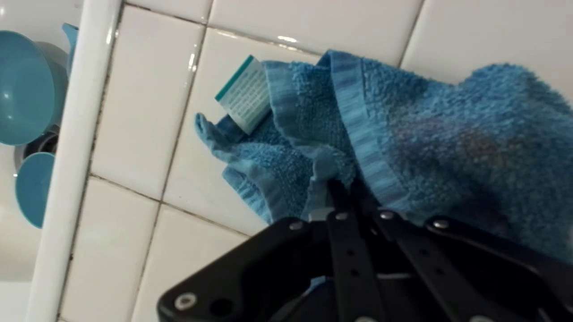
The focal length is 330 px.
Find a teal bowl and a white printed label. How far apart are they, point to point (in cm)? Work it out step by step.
Teal bowl: pixel (32, 76), depth ≈ 43.2 cm
White printed label: pixel (241, 97), depth ≈ 17.3 cm
Offset in the image plane ≈ 32.2 cm
Depth offset = 43.2 - 17.3 = 25.9 cm
Straight-line distance = sqrt(offset in the image plane^2 + depth offset^2) = sqrt(32.2^2 + 25.9^2) = 41.3 cm
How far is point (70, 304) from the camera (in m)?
0.238
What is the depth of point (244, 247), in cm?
10.8
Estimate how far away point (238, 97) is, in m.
0.173
